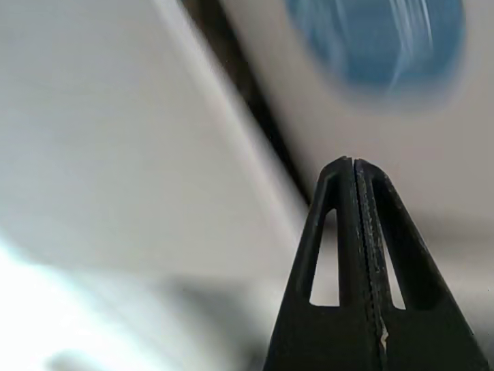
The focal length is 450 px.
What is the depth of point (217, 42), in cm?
25.1
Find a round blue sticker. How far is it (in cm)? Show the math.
Position in the image: (375, 18)
Edge pixels: (291, 19), (465, 19)
Size in pixels = 465 − 291 = 174 px
Real size ≈ 8.2 cm
Distance = focal length × real size / size in pixels = 450 × 8.2 / 174 = 21.2 cm
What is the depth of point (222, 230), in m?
0.363
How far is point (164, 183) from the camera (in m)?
0.347
